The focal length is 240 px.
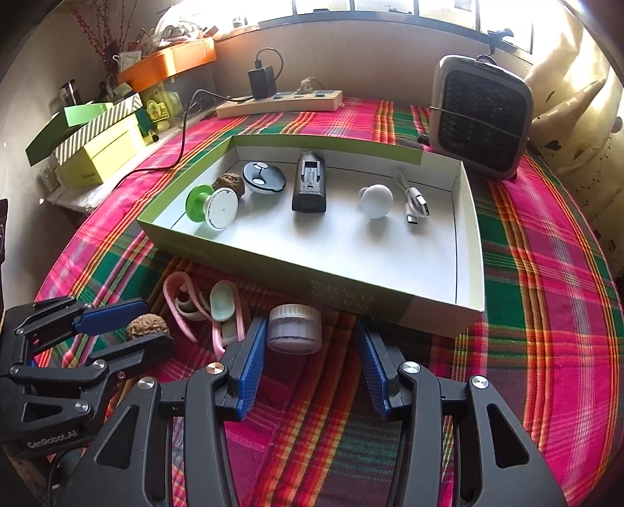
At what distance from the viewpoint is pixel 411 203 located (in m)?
0.172

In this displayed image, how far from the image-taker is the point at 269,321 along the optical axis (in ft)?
0.371

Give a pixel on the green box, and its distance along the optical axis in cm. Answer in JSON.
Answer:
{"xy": [250, 256], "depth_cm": 12.3}

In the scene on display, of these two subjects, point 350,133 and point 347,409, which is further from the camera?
point 350,133

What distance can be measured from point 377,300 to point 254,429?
0.091 m

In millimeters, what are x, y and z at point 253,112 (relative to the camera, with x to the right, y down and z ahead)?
(-110, -292, 394)

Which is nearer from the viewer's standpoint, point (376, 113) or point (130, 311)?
point (130, 311)

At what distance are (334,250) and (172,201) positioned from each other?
15.1 cm

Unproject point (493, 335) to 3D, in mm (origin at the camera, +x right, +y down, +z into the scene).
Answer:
(114, 46, 112)

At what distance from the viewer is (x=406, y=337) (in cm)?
12.2

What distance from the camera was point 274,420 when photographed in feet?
0.332

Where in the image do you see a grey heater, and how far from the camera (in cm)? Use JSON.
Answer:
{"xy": [482, 117], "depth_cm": 16.5}

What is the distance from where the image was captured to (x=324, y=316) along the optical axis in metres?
0.135

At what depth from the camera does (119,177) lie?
1.089 ft

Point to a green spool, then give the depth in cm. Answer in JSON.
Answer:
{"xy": [213, 203], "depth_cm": 16.3}

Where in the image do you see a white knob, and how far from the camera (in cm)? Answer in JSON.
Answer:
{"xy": [375, 201], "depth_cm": 16.4}

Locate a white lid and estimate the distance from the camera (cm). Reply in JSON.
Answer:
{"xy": [295, 328], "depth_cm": 10.5}

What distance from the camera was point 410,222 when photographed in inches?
6.54

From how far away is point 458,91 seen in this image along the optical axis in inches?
6.36

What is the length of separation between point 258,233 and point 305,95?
34.2cm

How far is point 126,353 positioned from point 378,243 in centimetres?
17.0

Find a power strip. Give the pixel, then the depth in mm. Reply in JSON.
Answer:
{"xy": [279, 102], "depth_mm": 369}

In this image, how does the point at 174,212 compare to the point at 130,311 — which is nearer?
the point at 130,311
